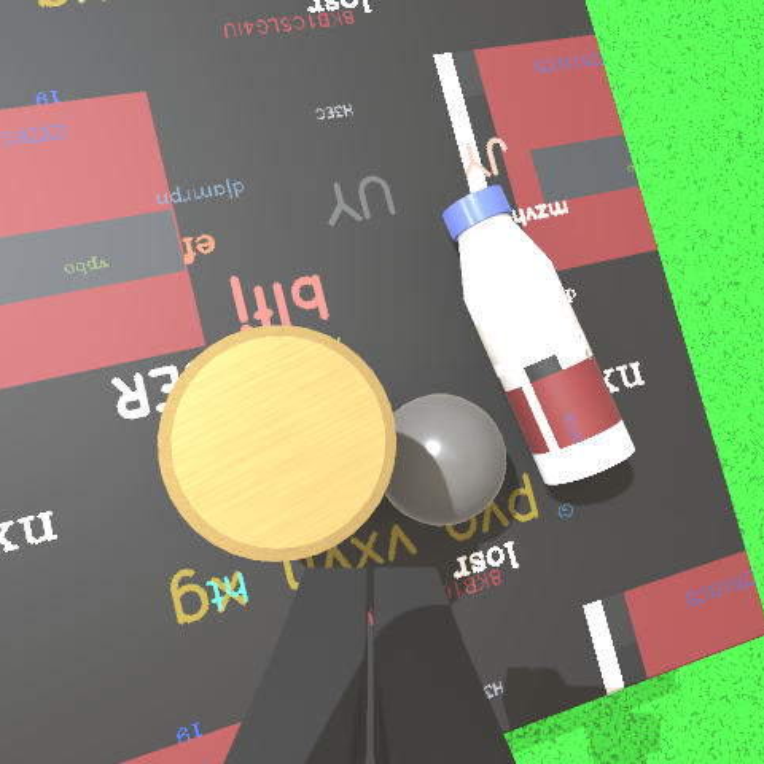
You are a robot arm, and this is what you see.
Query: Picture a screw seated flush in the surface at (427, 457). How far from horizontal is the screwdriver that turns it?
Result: Around 64°
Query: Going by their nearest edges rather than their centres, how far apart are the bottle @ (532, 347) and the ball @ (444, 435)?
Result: Around 1.6 centimetres
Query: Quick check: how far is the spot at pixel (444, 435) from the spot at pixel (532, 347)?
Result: Around 6.1 centimetres
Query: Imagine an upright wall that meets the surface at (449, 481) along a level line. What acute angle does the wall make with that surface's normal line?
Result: Around 21°
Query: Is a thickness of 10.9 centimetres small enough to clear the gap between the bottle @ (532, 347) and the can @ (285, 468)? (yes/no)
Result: No
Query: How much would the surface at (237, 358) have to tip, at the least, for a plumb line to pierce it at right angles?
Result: Around 0°
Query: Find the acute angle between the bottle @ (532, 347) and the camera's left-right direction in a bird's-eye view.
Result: Around 66°
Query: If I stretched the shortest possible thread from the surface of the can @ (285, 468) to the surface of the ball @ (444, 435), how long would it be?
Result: Around 1.1 centimetres
